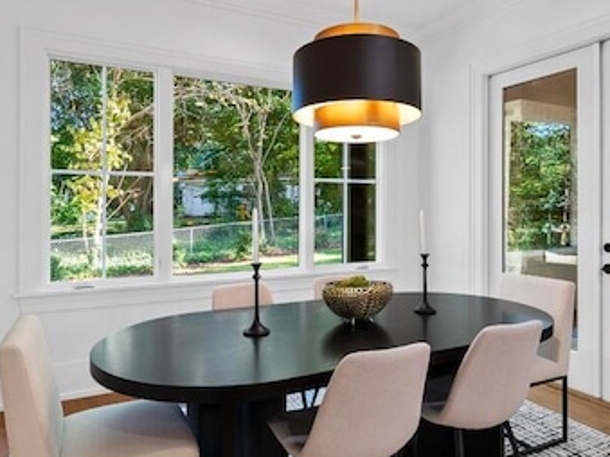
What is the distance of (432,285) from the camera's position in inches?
178

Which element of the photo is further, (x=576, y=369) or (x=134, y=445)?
(x=576, y=369)

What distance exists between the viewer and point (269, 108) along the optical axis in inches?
163

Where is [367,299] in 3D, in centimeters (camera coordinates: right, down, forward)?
(26, 29, 215)

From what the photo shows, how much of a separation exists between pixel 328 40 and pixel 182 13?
206 cm

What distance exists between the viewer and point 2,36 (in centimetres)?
318

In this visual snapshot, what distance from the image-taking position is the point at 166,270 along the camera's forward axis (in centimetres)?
371

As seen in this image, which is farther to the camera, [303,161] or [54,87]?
[303,161]

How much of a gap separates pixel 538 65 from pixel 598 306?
1.67 m

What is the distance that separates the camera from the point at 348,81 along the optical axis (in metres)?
2.00

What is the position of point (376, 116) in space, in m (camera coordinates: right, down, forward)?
(0.33, -0.51, 2.37)

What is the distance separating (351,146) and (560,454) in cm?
279

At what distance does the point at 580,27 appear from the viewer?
10.5 ft

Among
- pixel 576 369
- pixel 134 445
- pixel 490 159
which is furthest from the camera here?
pixel 490 159

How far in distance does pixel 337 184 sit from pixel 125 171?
1735mm

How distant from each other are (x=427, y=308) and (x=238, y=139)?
2180 mm

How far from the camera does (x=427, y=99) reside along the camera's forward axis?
14.9 ft

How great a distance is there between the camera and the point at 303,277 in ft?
13.7

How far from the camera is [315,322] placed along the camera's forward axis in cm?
227

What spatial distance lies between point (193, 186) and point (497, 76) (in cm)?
242

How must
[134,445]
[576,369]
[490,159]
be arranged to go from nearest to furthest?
[134,445] → [576,369] → [490,159]

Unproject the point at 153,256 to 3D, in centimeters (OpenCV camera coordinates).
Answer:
(-105, 19, 369)

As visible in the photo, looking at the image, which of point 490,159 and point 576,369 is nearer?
point 576,369
